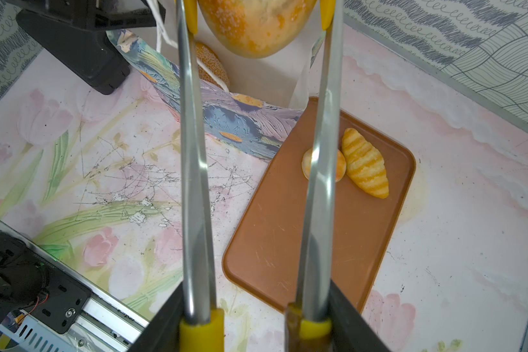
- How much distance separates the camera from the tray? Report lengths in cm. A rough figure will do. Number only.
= 41
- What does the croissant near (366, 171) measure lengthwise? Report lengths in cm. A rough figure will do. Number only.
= 12
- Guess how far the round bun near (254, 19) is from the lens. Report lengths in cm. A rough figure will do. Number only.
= 10
